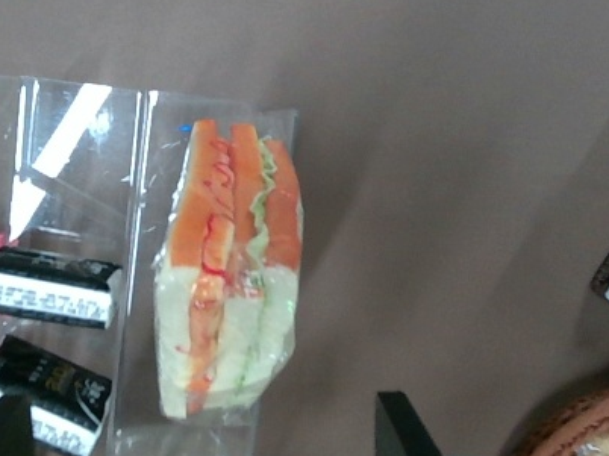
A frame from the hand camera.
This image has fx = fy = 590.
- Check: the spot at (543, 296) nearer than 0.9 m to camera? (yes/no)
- Yes
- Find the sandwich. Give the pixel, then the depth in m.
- (223, 274), 0.20 m
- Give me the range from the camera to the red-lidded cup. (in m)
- No red-lidded cup visible
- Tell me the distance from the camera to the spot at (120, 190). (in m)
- Approximately 0.43 m
